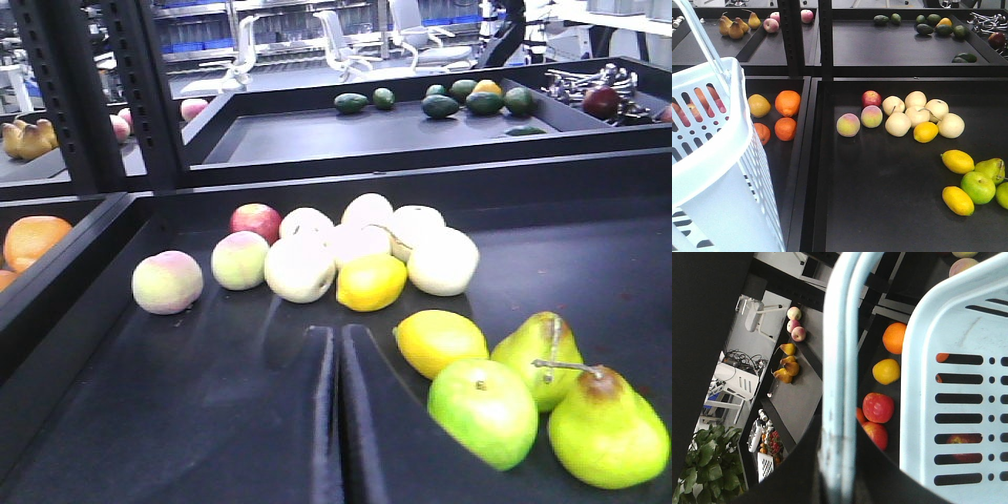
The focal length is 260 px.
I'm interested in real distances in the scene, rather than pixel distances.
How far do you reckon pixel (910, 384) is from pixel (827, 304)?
153 millimeters.
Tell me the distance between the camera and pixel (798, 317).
1536 millimeters.
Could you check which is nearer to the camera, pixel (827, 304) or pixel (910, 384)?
Pixel (827, 304).
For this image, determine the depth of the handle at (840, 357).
79 millimeters.
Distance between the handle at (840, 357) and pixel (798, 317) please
1501 millimeters.
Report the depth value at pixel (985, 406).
226 millimeters.
